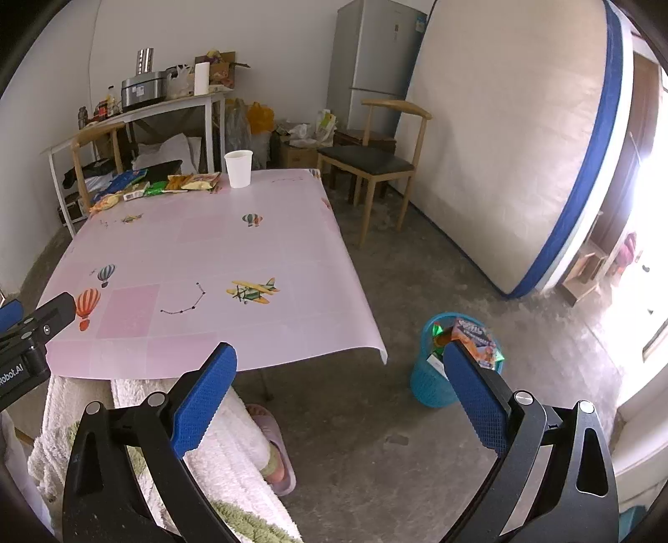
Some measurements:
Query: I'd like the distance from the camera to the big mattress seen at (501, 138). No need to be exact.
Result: ~0.95 metres
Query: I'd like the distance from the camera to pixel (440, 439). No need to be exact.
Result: ~0.59 metres
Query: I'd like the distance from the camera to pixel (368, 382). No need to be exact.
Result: ~0.72 metres
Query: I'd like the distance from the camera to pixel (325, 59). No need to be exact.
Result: ~1.73 metres
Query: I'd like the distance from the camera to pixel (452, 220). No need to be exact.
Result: ~1.36 metres
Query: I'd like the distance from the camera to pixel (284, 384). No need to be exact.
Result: ~0.69 metres
